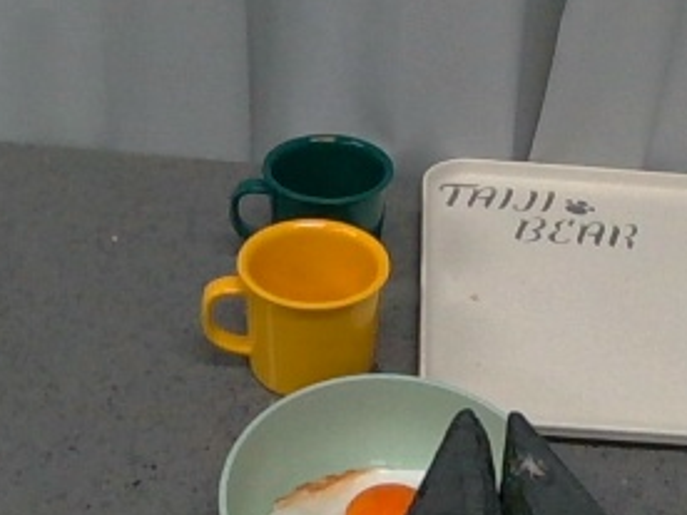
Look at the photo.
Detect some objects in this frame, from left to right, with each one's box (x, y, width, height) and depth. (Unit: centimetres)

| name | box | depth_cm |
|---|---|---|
| yellow mug | [199, 219, 192, 177] | 52.7 |
| dark green mug | [229, 134, 164, 105] | 60.5 |

